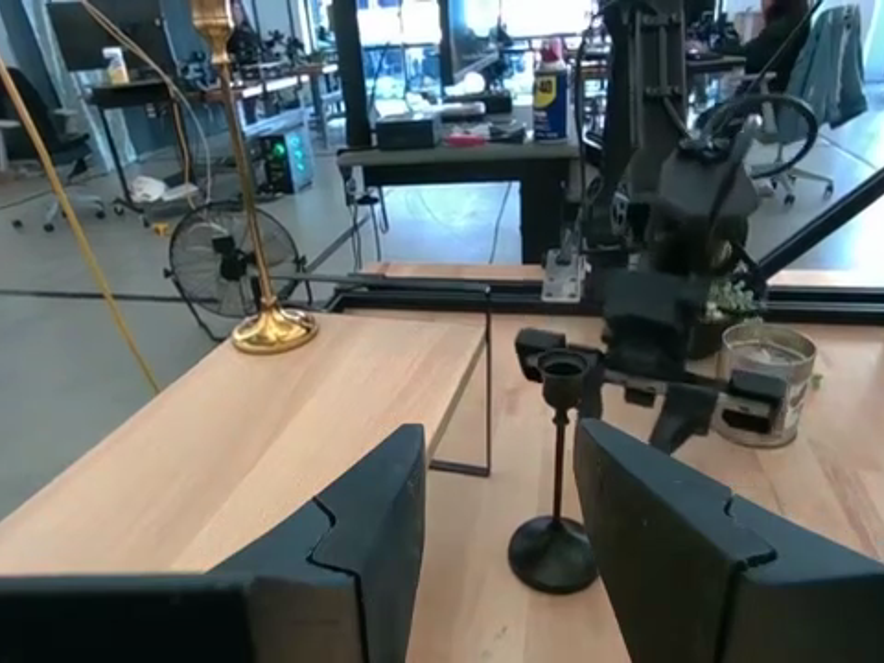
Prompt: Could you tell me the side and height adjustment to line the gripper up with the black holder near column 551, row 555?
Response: Right: 7 cm / down: 24 cm.

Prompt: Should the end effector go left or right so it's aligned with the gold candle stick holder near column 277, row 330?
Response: Left.

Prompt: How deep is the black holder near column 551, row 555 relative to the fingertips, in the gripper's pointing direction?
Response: 25 cm.

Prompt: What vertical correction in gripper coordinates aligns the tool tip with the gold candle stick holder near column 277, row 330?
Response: Down: 10 cm.

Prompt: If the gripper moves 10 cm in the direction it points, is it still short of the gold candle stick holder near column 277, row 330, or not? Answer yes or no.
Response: Yes.

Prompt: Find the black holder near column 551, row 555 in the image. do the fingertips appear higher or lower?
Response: Higher.

